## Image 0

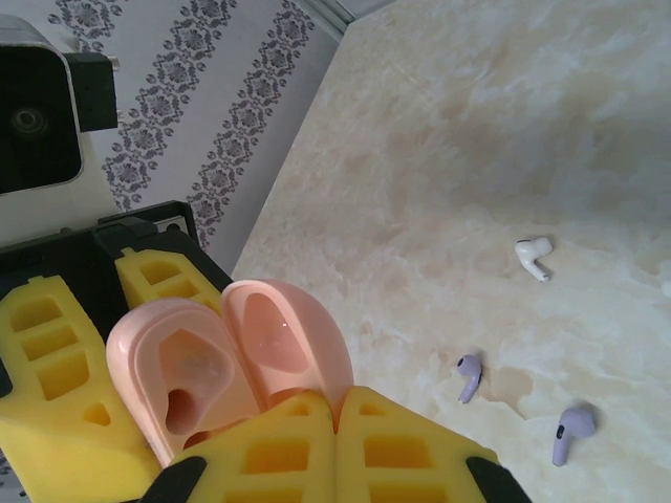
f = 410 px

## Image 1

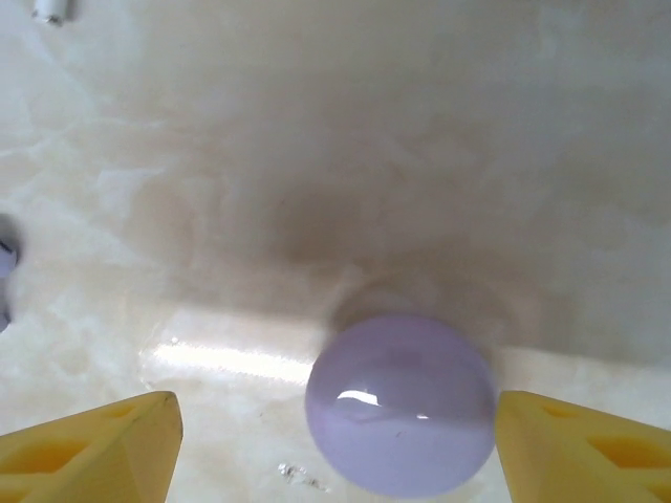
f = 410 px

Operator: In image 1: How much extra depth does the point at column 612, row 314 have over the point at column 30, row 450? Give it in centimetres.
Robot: 3.5cm
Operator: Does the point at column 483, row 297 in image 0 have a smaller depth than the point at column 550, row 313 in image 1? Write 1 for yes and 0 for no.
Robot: 0
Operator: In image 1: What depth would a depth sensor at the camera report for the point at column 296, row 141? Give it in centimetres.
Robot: 10.6cm
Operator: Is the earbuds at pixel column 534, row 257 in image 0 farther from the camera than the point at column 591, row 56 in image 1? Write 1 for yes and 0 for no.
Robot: 1
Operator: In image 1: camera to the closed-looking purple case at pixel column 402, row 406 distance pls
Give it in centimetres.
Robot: 9.9cm
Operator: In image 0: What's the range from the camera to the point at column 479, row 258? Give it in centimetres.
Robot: 32.0cm
